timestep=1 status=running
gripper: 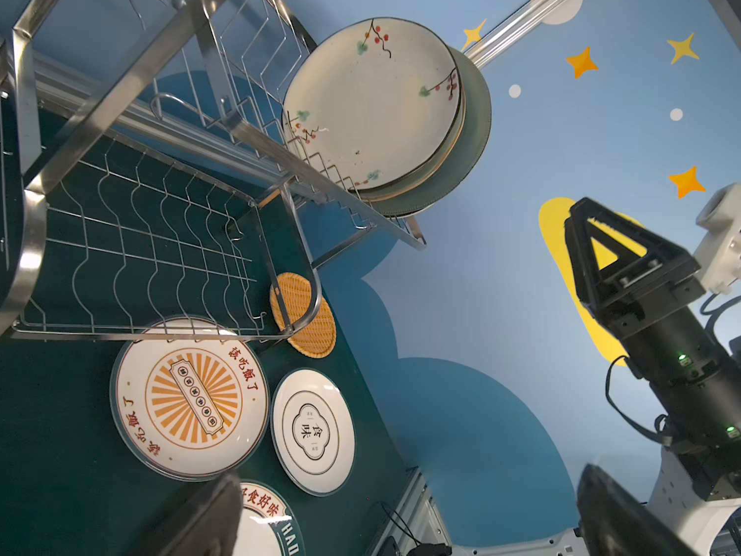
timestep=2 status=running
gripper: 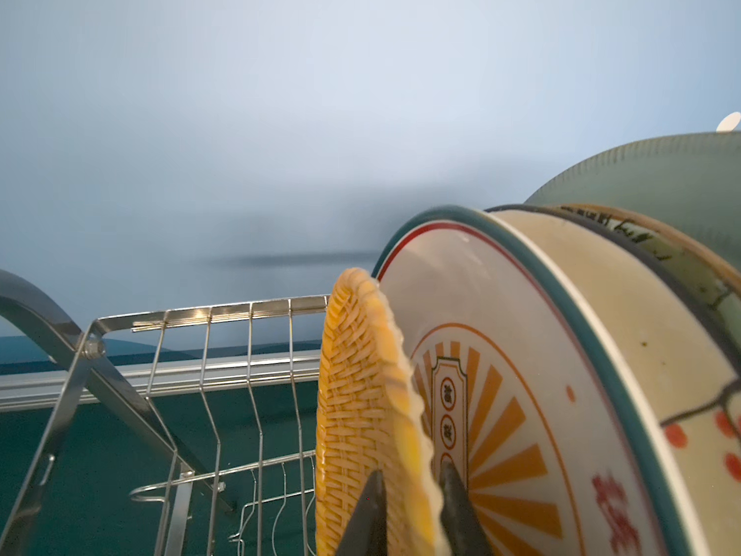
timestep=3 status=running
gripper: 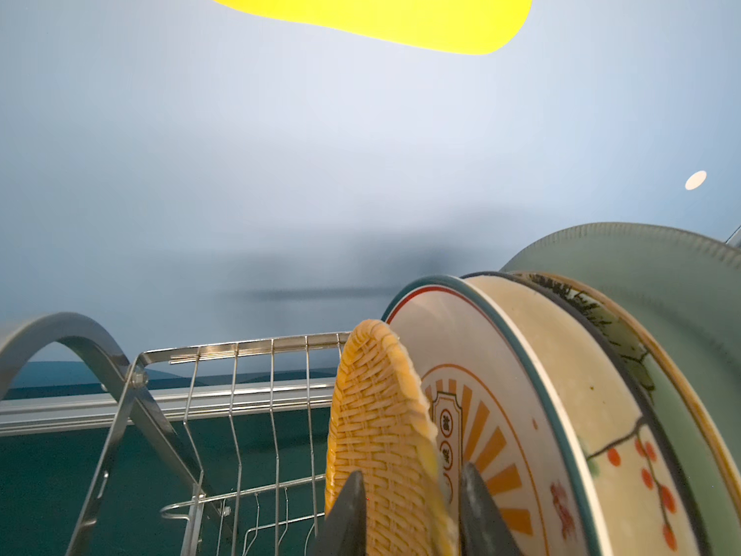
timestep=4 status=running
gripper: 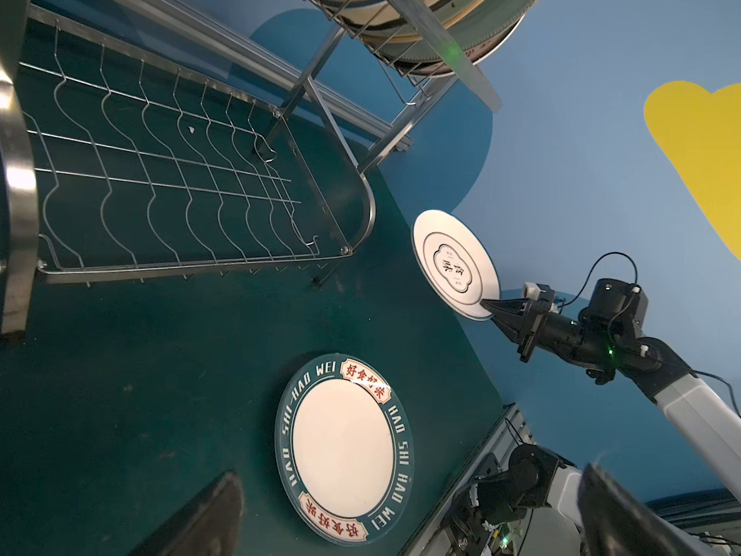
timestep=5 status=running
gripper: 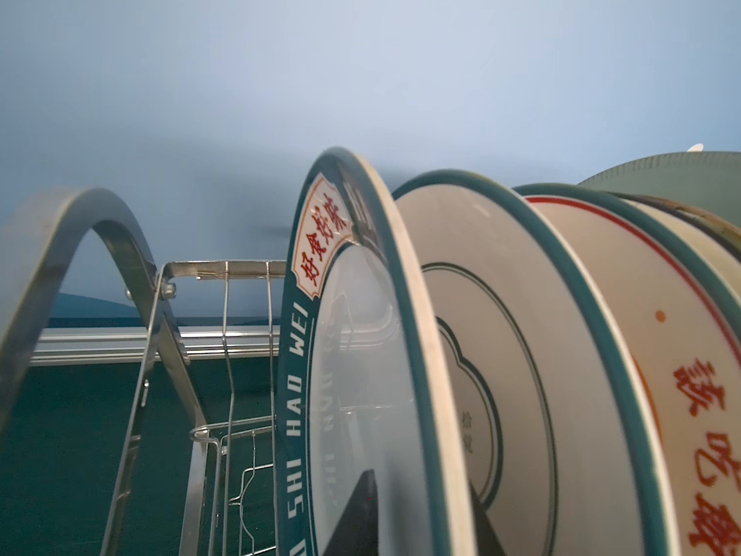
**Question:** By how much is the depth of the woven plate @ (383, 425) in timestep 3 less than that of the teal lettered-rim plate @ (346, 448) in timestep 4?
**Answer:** 26.2cm.

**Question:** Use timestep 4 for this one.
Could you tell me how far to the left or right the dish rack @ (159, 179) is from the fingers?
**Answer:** Left by 28.2cm.

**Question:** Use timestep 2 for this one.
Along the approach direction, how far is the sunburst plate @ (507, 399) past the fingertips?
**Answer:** 0.8cm.

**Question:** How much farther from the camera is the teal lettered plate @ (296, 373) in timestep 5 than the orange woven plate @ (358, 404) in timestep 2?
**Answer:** 4.3cm.

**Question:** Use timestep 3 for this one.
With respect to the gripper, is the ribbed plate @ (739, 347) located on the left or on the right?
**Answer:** Right.

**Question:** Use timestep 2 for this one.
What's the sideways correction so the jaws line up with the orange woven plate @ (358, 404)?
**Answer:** Left by 2.0cm.

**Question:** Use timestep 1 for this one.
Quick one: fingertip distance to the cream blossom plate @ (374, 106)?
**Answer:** 35.3cm.

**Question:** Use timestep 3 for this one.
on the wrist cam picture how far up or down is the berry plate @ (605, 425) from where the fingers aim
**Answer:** Up by 1.6cm.

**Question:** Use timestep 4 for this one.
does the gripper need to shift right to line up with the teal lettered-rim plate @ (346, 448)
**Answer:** No.

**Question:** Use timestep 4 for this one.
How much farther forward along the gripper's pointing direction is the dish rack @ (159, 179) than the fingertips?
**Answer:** 33.3cm.

